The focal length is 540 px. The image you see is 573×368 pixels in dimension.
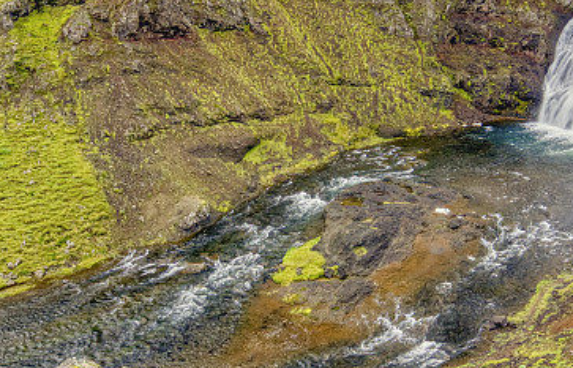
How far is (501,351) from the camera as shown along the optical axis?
2337cm

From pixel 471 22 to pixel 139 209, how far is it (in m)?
44.3

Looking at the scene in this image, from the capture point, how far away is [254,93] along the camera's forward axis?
52603 mm

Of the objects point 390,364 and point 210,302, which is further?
point 210,302

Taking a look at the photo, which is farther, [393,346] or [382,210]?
[382,210]

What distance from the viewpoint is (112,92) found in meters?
47.7

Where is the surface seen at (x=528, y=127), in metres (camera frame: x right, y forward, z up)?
(24.56, 53.68, 5.90)

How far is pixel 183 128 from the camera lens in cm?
4686

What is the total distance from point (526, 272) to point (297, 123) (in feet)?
89.6

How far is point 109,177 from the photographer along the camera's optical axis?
4152 cm

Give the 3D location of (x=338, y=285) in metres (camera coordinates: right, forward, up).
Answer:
(2.96, 30.68, -5.52)

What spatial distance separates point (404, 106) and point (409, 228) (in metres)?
24.7

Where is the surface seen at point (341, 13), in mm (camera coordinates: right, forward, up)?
(6784, 63820, 20886)

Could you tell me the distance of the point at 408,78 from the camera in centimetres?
5864

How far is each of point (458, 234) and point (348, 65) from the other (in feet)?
99.7

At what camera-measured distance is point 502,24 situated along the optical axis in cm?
5990

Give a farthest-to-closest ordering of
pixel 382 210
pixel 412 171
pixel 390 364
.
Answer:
1. pixel 412 171
2. pixel 382 210
3. pixel 390 364

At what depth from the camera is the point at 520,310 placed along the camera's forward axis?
88.2 feet

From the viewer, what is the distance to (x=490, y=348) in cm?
2442

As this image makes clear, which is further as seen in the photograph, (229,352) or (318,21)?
(318,21)

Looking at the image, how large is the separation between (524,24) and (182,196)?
4366 cm

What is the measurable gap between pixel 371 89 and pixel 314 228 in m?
25.0

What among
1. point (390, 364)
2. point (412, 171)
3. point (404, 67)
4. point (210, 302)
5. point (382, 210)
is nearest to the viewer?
point (390, 364)
